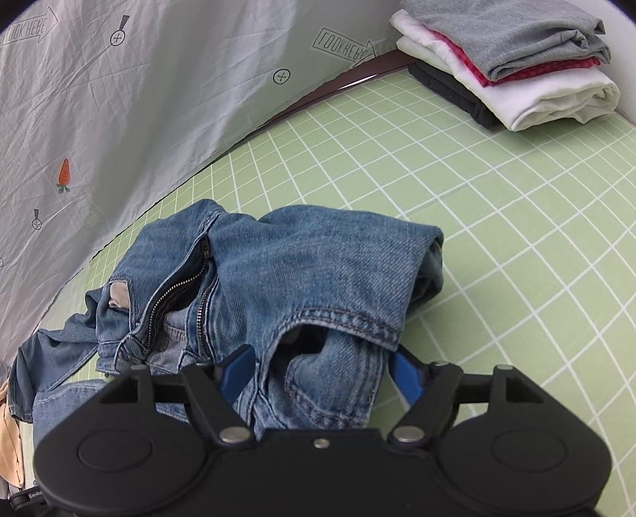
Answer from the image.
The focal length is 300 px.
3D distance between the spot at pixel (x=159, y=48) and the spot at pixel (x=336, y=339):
0.47 metres
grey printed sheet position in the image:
(x=138, y=119)
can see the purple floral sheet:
No
